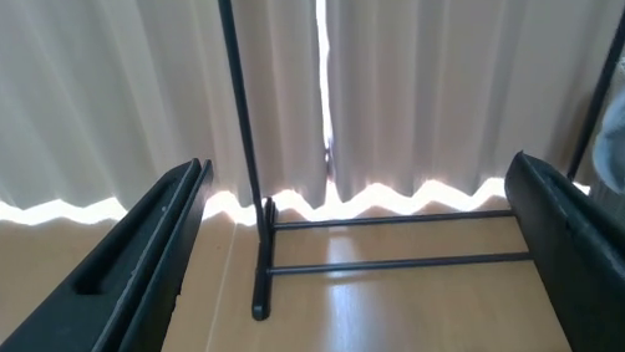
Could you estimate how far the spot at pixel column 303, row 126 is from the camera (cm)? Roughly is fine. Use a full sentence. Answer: The depth of the spot at pixel column 303, row 126 is 107 centimetres.
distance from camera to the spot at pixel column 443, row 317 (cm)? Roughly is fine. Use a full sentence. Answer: Seen from the camera, the spot at pixel column 443, row 317 lies at a depth of 90 centimetres.
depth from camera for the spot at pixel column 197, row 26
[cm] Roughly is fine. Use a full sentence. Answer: The spot at pixel column 197, row 26 has a depth from the camera of 95 centimetres.
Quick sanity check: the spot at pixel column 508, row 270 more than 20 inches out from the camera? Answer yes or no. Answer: Yes.
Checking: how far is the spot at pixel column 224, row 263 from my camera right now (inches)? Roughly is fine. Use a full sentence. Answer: The z-distance from the camera to the spot at pixel column 224, row 263 is 43 inches.
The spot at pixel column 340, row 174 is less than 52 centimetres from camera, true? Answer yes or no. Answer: No.
